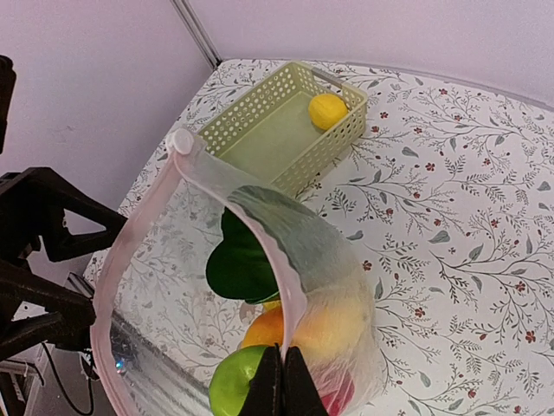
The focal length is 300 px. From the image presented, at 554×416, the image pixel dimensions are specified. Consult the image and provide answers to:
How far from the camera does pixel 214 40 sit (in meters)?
0.754

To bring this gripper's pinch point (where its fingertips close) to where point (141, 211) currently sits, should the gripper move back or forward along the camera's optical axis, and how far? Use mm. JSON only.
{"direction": "forward", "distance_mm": 73}

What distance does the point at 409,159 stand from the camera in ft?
1.527

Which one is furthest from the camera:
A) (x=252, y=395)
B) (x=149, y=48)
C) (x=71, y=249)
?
(x=149, y=48)

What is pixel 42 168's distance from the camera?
154 millimetres

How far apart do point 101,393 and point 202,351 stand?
27.0 cm

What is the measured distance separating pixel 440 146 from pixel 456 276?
22.8cm

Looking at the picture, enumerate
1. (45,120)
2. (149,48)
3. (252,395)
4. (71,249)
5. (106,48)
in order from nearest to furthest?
1. (252,395)
2. (71,249)
3. (45,120)
4. (106,48)
5. (149,48)

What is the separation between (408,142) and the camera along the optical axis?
48.0 cm

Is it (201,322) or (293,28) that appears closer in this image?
(201,322)

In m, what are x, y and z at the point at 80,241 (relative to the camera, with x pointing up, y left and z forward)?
(-0.024, 0.134, 0.169)

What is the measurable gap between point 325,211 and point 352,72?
0.349 m

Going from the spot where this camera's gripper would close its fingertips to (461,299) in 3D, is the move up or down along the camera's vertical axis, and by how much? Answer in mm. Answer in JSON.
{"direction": "down", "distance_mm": 77}

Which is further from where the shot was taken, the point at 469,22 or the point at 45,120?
the point at 45,120

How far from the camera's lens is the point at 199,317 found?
45.4cm

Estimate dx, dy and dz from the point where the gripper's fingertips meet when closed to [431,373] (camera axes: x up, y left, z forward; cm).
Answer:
(-16.8, -20.2, 22.0)

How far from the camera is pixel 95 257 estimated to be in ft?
1.962

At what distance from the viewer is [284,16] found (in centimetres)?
59.0

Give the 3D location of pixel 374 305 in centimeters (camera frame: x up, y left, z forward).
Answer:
(-13.8, -13.4, 38.2)

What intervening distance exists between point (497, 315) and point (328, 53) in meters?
0.639

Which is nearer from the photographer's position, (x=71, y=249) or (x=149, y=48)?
(x=71, y=249)

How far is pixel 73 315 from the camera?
4.03 inches

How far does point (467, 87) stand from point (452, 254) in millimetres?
363

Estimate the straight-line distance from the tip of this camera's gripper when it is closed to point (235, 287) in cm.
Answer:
11.0

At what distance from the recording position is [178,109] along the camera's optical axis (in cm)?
78.6

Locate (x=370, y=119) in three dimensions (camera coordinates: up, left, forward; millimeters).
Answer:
(166, -174, 528)

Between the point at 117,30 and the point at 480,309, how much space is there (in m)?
0.892
